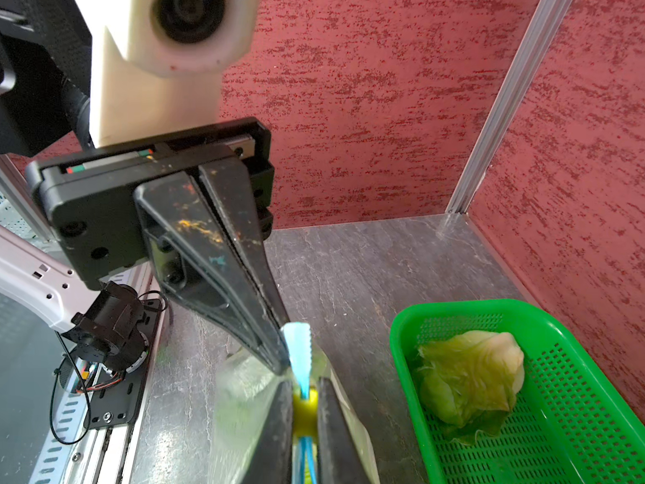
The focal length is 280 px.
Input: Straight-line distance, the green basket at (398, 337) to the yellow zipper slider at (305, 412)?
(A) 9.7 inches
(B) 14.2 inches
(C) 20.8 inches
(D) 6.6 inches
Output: (B) 14.2 inches
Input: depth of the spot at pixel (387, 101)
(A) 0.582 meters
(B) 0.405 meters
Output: (A) 0.582 meters
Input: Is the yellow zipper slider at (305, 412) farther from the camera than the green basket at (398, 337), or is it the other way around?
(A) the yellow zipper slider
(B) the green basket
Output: (B) the green basket
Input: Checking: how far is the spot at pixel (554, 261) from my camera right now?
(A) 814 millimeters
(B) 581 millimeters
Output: (B) 581 millimeters
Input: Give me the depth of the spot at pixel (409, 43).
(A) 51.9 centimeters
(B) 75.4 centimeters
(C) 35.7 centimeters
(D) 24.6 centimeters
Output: (A) 51.9 centimeters
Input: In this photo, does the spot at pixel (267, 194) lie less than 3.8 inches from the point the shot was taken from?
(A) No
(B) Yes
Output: (A) No
